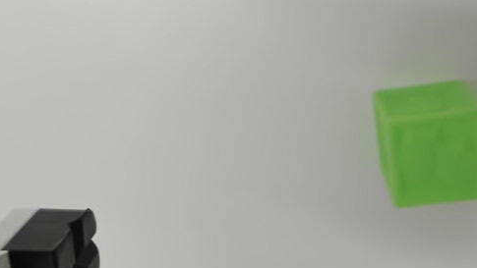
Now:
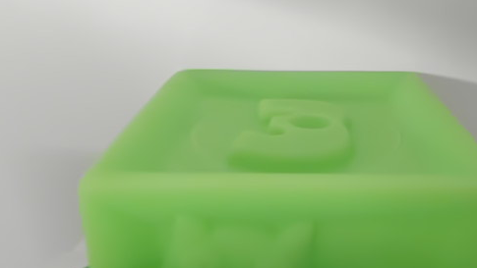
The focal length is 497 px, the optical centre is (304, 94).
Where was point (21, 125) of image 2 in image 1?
[323, 116]
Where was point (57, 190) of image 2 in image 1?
[335, 139]
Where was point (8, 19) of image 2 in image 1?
[319, 81]
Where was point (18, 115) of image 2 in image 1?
[322, 113]
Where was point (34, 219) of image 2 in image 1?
[327, 150]
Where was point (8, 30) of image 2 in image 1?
[319, 85]
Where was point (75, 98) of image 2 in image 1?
[341, 104]
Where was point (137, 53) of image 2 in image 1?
[362, 86]
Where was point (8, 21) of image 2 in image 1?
[319, 82]
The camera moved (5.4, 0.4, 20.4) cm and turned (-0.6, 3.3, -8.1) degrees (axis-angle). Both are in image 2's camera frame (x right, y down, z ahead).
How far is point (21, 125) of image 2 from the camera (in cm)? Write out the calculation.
Match in image 1: (323, 116)
Lens distortion: small
Without the rotation = (323, 116) rotated by (0.6, -3.3, 8.1) degrees = (292, 111)
Disparity in x = 292 - 21 = 271 px
Pixels from centre = 292 - 304 = -12 px
Depth = (focal length * move right - pixels from centre * move ahead) / disparity = (497 * 5.4 - (-12) * 20.4) / 271 = (2683.8 - (-244.8)) / 271 = 2928.6 / 271 = 10.8 cm
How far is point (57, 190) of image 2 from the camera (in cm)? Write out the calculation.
Match in image 1: (335, 139)
Lens distortion: small
Without the rotation = (335, 139) rotated by (0.6, -3.3, 8.1) degrees = (300, 136)
Disparity in x = 300 - 57 = 243 px
Pixels from centre = 300 - 304 = -4 px
Depth = (focal length * move right - pixels from centre * move ahead) / disparity = (497 * 5.4 - (-4) * 20.4) / 243 = (2683.8 - (-81.6)) / 243 = 2765.4 / 243 = 11.4 cm
